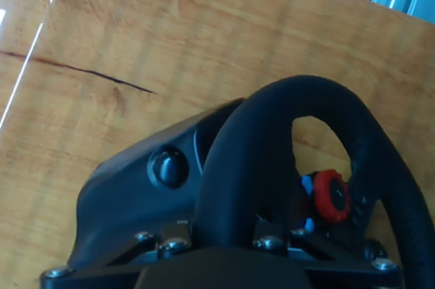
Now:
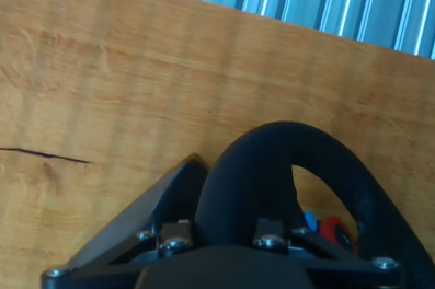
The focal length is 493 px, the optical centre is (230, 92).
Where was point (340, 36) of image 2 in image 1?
[390, 8]
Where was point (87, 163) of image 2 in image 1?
[150, 92]
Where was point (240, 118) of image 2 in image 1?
[289, 71]
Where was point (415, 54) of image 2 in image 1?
out of view
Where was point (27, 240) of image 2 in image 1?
[92, 151]
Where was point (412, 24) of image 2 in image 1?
out of view
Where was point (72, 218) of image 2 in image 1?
[132, 138]
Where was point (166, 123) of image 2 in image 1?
[222, 67]
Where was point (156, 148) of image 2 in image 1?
[210, 88]
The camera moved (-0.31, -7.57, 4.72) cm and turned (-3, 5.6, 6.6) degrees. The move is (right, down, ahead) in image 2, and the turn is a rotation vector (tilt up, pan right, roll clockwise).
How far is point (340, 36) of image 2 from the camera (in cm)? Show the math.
Same point in image 1: (390, 8)
Lens distortion: small
Without the rotation = (390, 8) rotated by (3, -5.6, -6.6) degrees = (328, -31)
Disparity in y = -31 - 36 = -67 px
Pixels from centre = -31 - 92 = -123 px
Depth = (focal length * move down - pixels from centre * move ahead) / disparity = (493 * (-7.57) - (-123) * 4.72) / (-67) = (-3732.01 - (-580.56)) / (-67) = -3151.45 / (-67) = 47.0 cm
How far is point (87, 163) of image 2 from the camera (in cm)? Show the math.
Same point in image 1: (150, 92)
Lens distortion: small
Without the rotation = (150, 92) rotated by (3, -5.6, -6.6) degrees = (99, 78)
Disparity in y = 78 - 163 = -85 px
Pixels from centre = 78 - 92 = -14 px
Depth = (focal length * move down - pixels from centre * move ahead) / disparity = (493 * (-7.57) - (-14) * 4.72) / (-85) = (-3732.01 - (-66.08)) / (-85) = -3665.93 / (-85) = 43.1 cm
